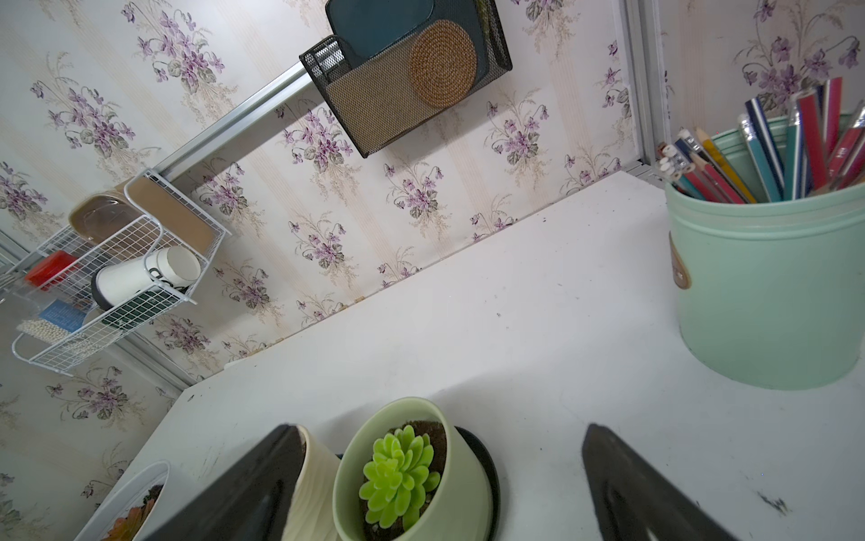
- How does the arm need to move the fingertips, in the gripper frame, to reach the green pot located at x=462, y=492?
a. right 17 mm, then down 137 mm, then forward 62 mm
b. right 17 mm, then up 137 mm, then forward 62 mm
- a
